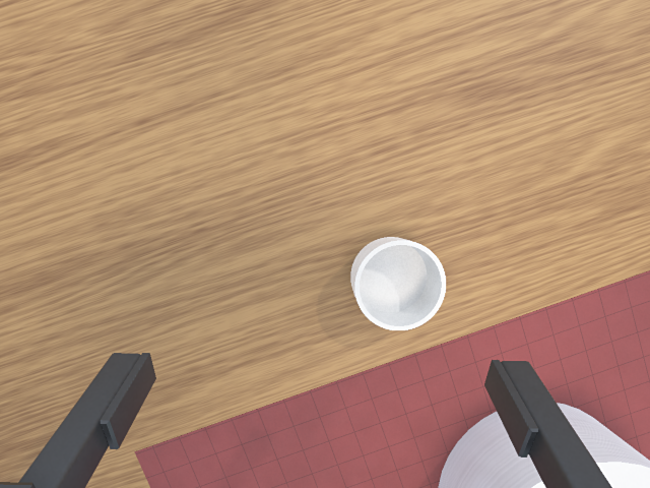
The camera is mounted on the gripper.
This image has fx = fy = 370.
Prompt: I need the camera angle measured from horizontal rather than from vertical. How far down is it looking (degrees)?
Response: roughly 83 degrees

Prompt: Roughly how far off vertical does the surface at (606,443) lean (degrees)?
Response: roughly 0 degrees

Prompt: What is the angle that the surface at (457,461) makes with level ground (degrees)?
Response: roughly 90 degrees

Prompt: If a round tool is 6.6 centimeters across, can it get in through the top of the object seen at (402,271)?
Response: nope

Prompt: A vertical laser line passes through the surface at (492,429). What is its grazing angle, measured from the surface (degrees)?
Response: roughly 0 degrees

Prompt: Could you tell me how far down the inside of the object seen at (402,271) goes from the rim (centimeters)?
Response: roughly 2.0 centimeters

